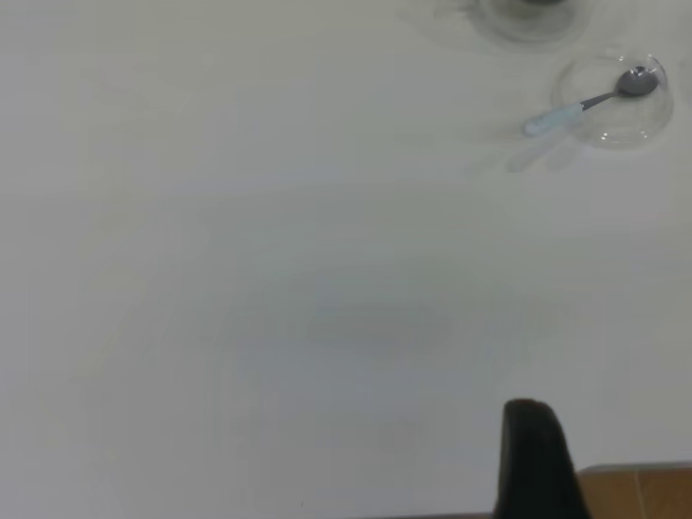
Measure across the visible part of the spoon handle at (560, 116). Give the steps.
Physical size: about 7.9 cm
Endpoints: (523, 131), (616, 95)
Size in the image = sqrt((616 - 523)^2 + (131 - 95)^2) = 100 px
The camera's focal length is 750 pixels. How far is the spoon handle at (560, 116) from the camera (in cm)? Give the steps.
Distance from the camera = focal length * physical size / size in the image = 750 * 7.9 / 100 = 59.2 cm
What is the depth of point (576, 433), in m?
0.47
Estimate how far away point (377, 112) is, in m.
0.57
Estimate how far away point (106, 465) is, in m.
0.46
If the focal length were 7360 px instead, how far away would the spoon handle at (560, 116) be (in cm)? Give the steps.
Distance from the camera = focal length * physical size / size in the image = 7360 * 7.9 / 100 = 581.4 cm
